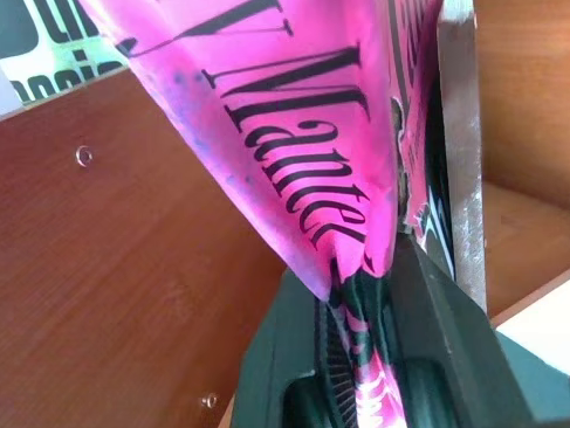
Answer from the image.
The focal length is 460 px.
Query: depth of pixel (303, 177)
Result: Pixel (303, 177) sits about 2.4 in away.
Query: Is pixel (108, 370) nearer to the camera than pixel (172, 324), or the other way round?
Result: Pixel (108, 370) is closest.
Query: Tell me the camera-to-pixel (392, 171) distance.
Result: It's about 2.4 in away.
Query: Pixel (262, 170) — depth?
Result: 2.4 in from the camera.
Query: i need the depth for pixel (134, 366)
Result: Looks like 9.0 in.
